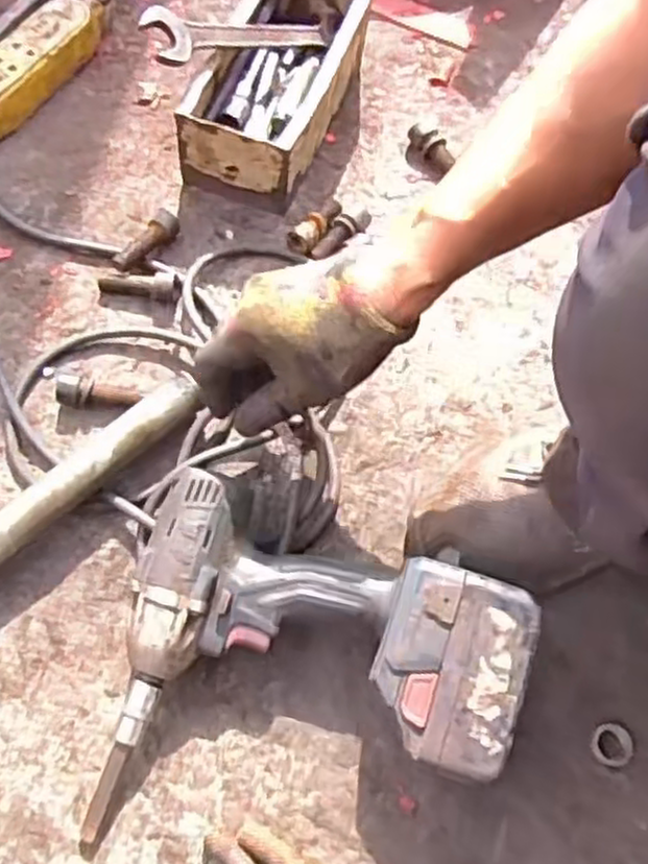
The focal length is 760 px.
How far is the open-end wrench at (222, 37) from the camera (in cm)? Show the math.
Edges: (138, 25), (327, 46)
Real size across the line of sight ≈ 16.1 cm
Apparent size = sqrt((327 - 138)^2 + (46 - 25)^2) = 190 px
Depth = focal length * real size / apparent size = 760 * 16.1 / 190 = 64.4 cm
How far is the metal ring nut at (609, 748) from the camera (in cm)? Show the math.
Edges: (612, 721), (612, 769)
Real size across the line of sight ≈ 3.1 cm
Apparent size = 769 - 721 = 48 px
Depth = focal length * real size / apparent size = 760 * 3.1 / 48 = 49.1 cm
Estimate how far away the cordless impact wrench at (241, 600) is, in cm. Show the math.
Edges: (127, 649), (535, 649)
Real size across the line of sight ≈ 25.4 cm
Apparent size = 535 - 127 = 408 px
Depth = focal length * real size / apparent size = 760 * 25.4 / 408 = 47.3 cm
